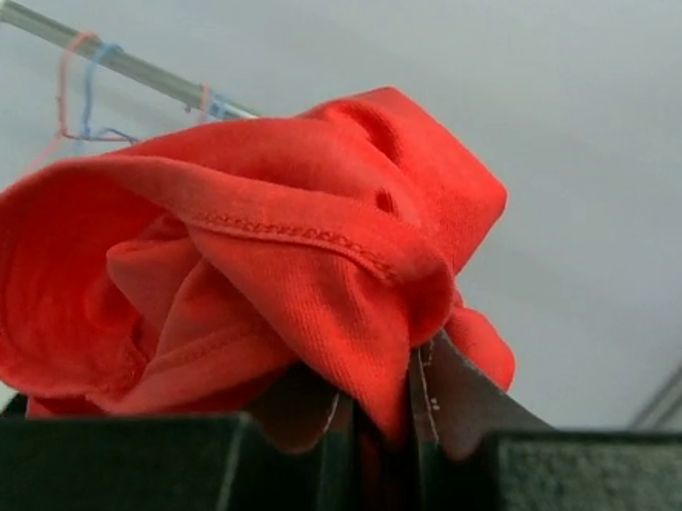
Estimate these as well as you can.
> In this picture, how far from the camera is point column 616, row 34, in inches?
24.1 in.
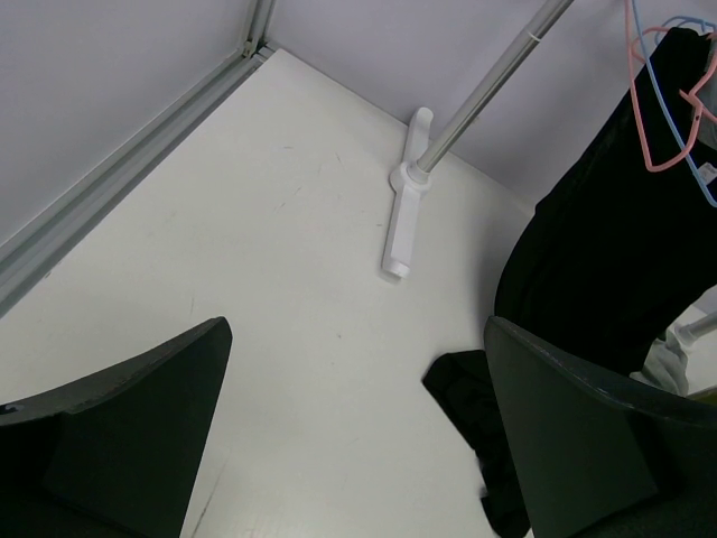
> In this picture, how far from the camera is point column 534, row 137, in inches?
28.9 in.
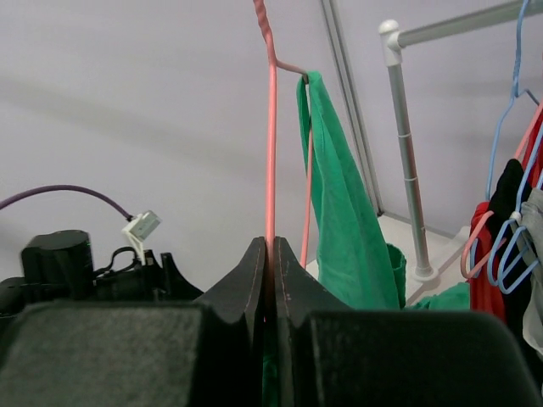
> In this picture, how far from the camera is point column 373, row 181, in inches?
39.9 in.
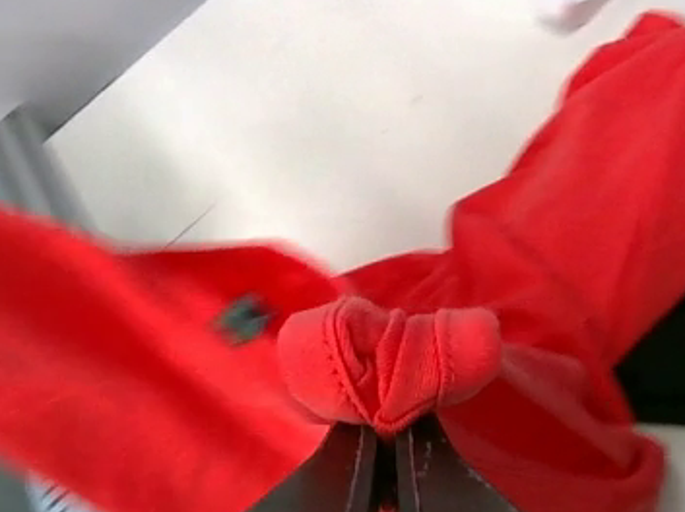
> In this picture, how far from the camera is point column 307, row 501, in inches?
3.5 in.
